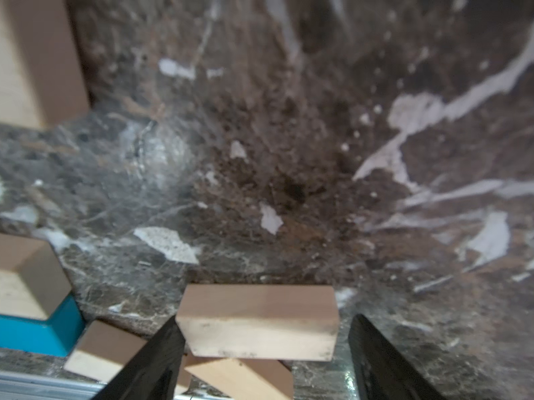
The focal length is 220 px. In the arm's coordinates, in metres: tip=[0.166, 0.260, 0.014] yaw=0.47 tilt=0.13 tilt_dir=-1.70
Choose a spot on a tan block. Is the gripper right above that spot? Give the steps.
Tan block: pixel (256, 322)
Going straight down, the gripper lands at: (267, 328)
Error right in the picture ≈ -0.003 m
Error up in the picture ≈ 0.015 m
Picture right, in the arm's axes = (cos(yaw), sin(yaw)) = (cos(0.47), sin(0.47)) = (0.892, 0.453)
Picture up, in the arm's axes = (-sin(yaw), cos(yaw)) = (-0.453, 0.892)
Move = error right × picture right + error up × picture up = -0.003 × (0.892, 0.453) + 0.015 × (-0.453, 0.892) = (-0.009, 0.012) m
Target = tip + move = (0.166, 0.260) + (-0.009, 0.012) = (0.157, 0.272) m
Length of the move = √((-0.009)² + 0.012²) = 0.015 m
Lined up (within 0.02 m)? 0.015 < 0.02, so yes
